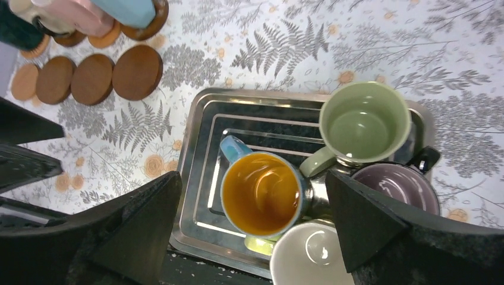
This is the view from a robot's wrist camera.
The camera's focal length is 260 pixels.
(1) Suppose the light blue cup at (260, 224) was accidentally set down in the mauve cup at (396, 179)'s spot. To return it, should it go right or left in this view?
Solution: Left.
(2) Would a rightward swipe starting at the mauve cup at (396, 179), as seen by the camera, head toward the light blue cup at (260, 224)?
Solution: No.
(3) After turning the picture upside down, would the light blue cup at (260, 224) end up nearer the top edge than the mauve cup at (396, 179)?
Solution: Yes.
